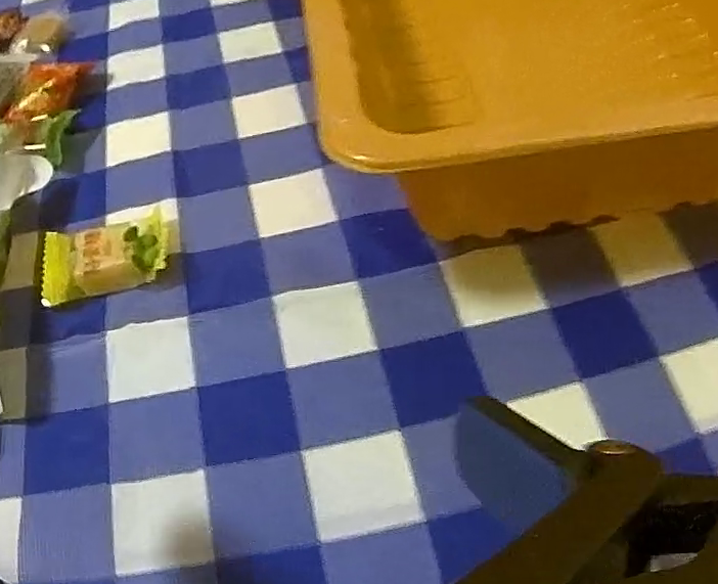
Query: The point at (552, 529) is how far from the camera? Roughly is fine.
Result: 8 centimeters
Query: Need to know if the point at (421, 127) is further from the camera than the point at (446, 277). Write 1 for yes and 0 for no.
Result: 1
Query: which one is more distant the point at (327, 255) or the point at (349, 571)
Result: the point at (327, 255)
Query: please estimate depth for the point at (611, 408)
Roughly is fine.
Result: 21 centimeters
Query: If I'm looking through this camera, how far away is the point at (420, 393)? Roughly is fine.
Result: 22 centimeters
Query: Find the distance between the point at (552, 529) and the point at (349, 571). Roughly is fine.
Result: 12 centimeters
